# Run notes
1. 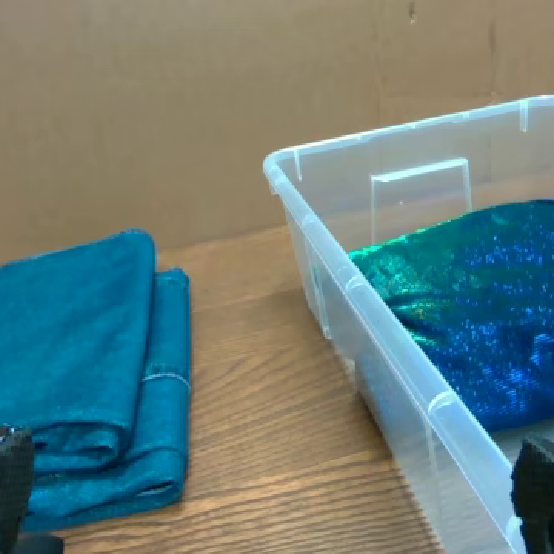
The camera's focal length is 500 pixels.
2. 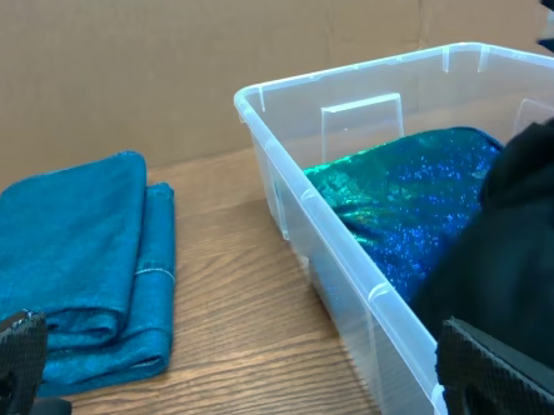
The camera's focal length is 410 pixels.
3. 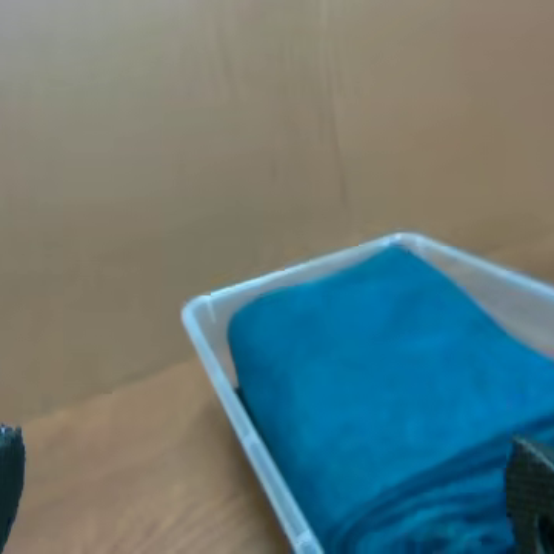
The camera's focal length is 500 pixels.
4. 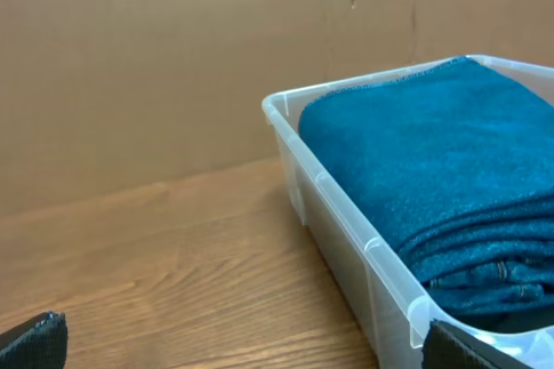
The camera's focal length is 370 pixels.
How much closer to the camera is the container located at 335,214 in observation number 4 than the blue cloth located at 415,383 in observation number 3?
4.6 inches.
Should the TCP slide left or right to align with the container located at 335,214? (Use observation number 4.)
Right.
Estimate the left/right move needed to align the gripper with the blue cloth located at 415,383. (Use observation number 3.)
Right by 4.0 inches.
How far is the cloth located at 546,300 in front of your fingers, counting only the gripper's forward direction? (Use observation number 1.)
8.0 inches.
